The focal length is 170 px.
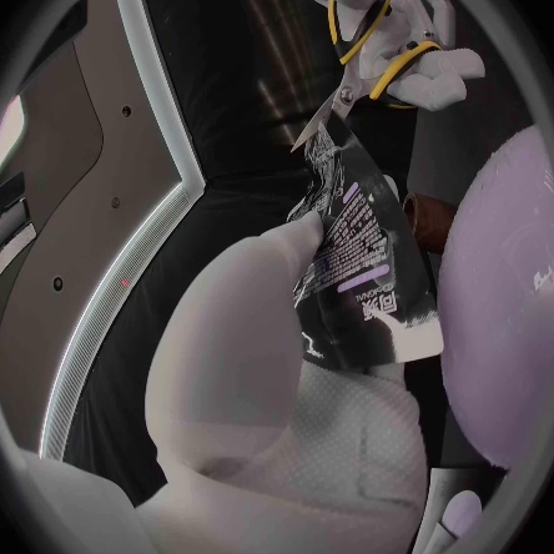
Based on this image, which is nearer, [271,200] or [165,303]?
[165,303]

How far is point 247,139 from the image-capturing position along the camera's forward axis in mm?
1000

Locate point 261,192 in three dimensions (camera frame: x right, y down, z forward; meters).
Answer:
(-0.112, -0.492, 1.166)

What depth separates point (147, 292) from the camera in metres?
0.911

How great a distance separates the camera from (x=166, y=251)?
1.083m

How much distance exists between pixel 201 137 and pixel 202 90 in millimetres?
315

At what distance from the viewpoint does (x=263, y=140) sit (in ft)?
3.244

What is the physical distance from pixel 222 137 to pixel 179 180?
457 mm

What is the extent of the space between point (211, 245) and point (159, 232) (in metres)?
0.520

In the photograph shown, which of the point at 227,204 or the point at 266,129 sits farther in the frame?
the point at 227,204

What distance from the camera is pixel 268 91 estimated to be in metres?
0.745

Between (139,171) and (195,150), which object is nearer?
(139,171)

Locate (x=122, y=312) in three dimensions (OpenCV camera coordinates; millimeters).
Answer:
(-1054, 204, 857)

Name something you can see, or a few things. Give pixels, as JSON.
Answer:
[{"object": "scissors", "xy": [346, 95]}, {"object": "packet", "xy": [367, 260]}]

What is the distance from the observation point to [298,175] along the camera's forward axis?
3.562ft

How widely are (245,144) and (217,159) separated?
0.927 ft

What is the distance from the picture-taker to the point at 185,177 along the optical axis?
116.5 cm

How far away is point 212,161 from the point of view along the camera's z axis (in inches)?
47.03
